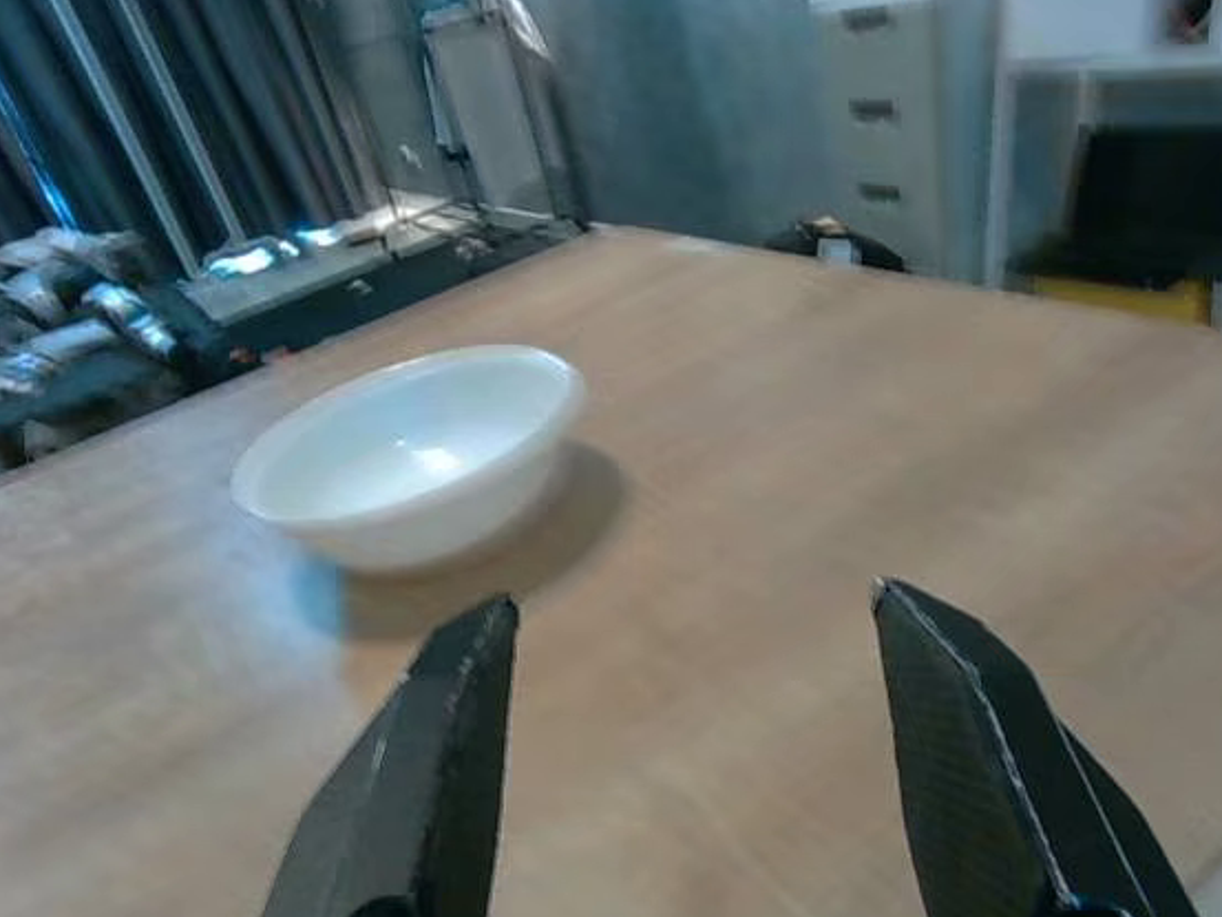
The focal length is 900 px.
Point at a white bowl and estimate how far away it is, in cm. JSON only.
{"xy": [414, 460], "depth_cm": 42.6}
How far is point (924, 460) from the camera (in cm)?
34.2
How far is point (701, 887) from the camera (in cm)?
21.0
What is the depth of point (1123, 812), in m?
0.07
